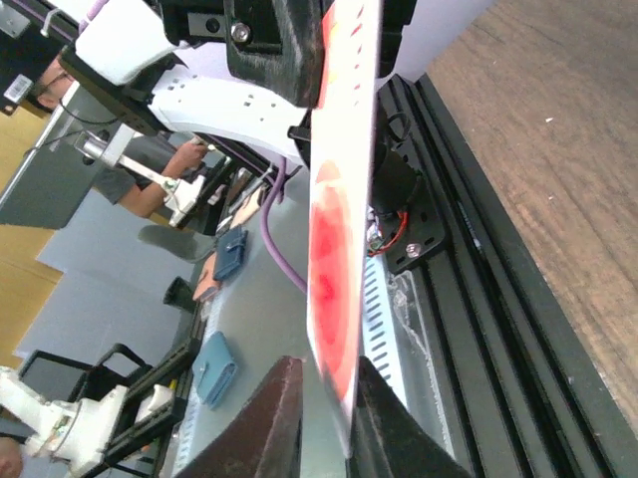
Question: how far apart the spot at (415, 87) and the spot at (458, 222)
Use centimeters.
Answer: 32.3 cm

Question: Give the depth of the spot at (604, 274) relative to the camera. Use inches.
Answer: 9.7 in

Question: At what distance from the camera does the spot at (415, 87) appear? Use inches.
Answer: 23.7 in

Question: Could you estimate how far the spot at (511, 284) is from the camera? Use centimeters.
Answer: 29.9 cm

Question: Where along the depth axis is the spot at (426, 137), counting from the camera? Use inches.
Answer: 19.3 in

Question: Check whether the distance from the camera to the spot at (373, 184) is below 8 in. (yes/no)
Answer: no

